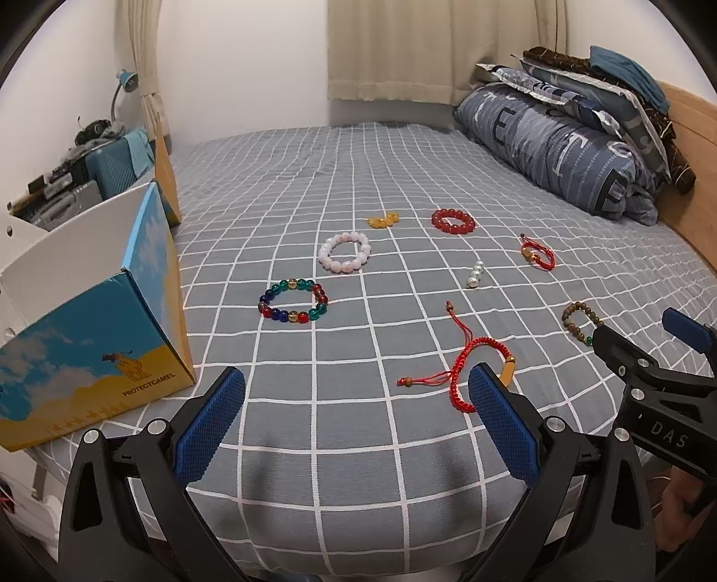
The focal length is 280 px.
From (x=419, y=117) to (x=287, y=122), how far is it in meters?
0.617

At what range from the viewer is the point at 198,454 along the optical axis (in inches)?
2.53

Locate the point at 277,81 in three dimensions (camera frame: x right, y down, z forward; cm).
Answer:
(-35.3, -95.3, 92.5)

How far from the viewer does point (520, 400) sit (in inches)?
3.03

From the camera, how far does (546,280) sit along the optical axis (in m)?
0.286

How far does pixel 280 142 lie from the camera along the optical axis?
95.9 cm

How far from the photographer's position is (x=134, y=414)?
157mm

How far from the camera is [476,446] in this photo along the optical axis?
143 mm

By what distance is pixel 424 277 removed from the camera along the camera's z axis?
0.288 meters

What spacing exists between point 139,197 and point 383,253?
0.326 metres

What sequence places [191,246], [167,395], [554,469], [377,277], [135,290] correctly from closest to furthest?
[554,469]
[135,290]
[167,395]
[377,277]
[191,246]

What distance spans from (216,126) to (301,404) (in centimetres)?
138.5

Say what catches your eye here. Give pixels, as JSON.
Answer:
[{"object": "open box", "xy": [90, 340]}]

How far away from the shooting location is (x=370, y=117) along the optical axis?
107.9 centimetres

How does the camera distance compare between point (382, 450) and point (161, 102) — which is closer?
point (382, 450)

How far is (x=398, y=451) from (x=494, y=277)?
0.228 m

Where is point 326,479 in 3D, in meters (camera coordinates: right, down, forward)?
(-0.018, 0.109, 0.134)

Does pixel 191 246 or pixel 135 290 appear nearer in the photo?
pixel 135 290
